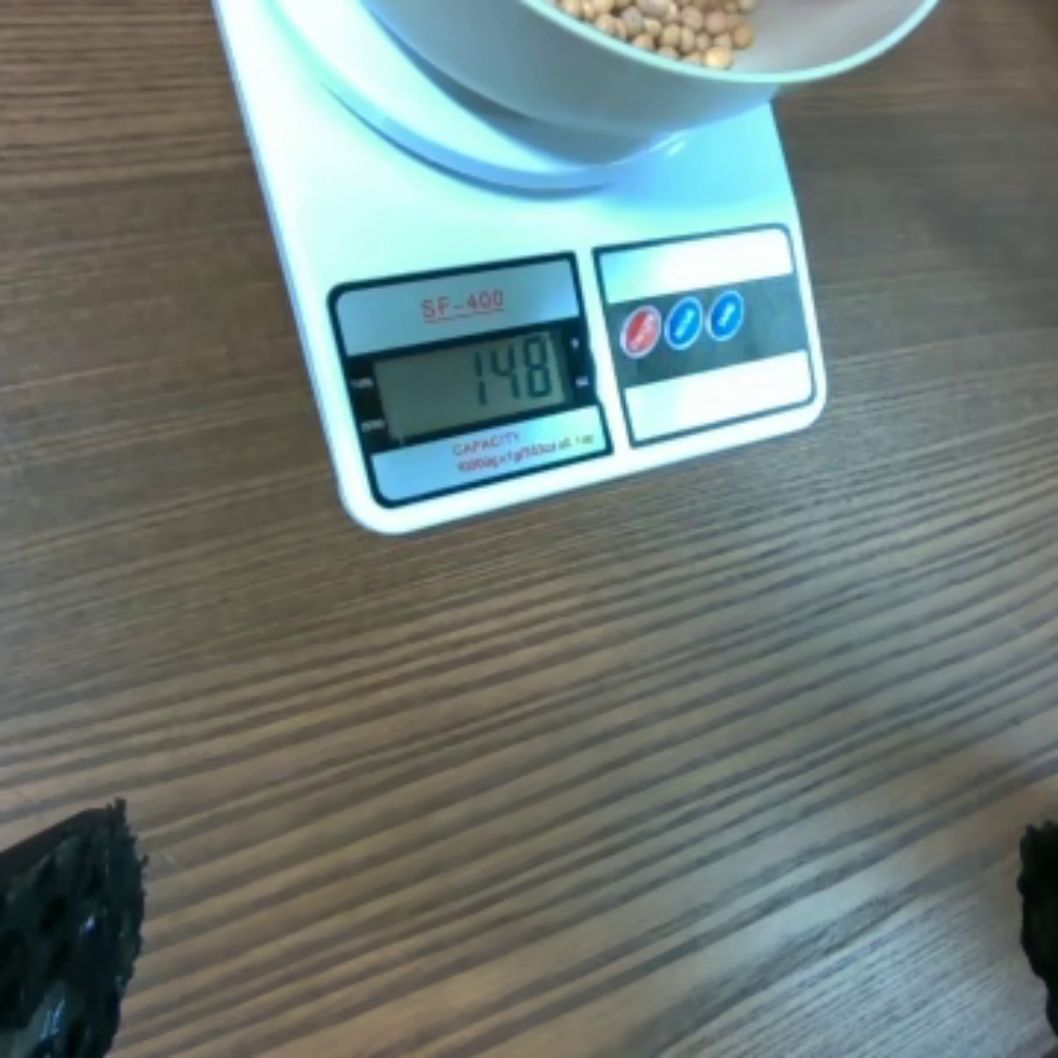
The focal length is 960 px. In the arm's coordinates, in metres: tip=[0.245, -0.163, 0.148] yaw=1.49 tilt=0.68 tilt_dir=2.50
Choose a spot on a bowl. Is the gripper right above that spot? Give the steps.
Bowl: pixel (506, 45)
Spot straight below the gripper: (348, 725)
Offset right in the picture ~ 0.012 m
Offset up in the picture ~ 0.137 m
Picture right, in the arm's axes = (cos(yaw), sin(yaw)) = (cos(1.49), sin(1.49)) = (0.081, 0.997)
Picture up, in the arm's axes = (-sin(yaw), cos(yaw)) = (-0.997, 0.081)
Move = offset right * picture right + offset up * picture up = 0.012 * (0.081, 0.997) + 0.137 * (-0.997, 0.081) = (-0.136, 0.023) m
Target = tip + move = (0.245, -0.163) + (-0.136, 0.023) = (0.109, -0.140) m
Length of the move = sqrt((-0.136)**2 + 0.023**2) = 0.138 m
Lined up (within 0.02 m)? 0.138 >= 0.02, so no
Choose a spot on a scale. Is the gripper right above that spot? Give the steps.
Scale: pixel (553, 289)
Spot straight below the gripper: (348, 725)
Offset right in the picture ~ 0.046 m
Offset up in the picture ~ 0.115 m
Picture right, in the arm's axes = (cos(yaw), sin(yaw)) = (cos(1.49), sin(1.49)) = (0.081, 0.997)
Picture up, in the arm's axes = (-sin(yaw), cos(yaw)) = (-0.997, 0.081)
Move = offset right * picture right + offset up * picture up = 0.046 * (0.081, 0.997) + 0.115 * (-0.997, 0.081) = (-0.111, 0.055) m
Target = tip + move = (0.245, -0.163) + (-0.111, 0.055) = (0.134, -0.108) m
Length of the move = sqrt((-0.111)**2 + 0.055**2) = 0.124 m
Lined up (within 0.02 m)? 0.124 >= 0.02, so no
